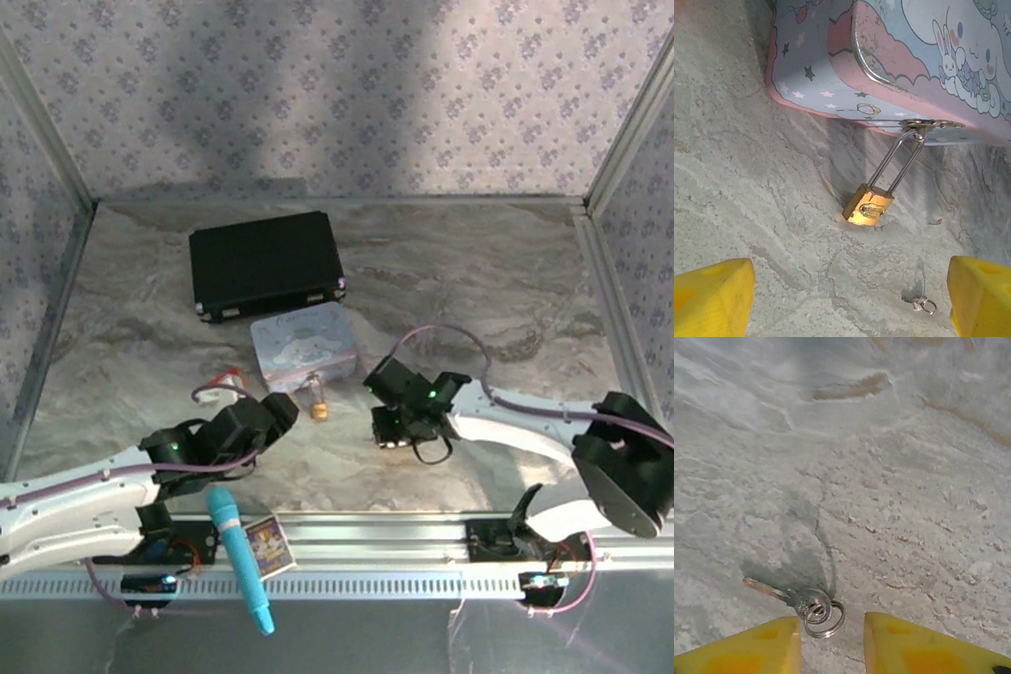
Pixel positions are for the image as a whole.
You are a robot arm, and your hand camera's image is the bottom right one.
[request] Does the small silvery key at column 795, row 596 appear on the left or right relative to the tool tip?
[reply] left
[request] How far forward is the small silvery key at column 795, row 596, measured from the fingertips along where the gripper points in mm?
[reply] approximately 29mm
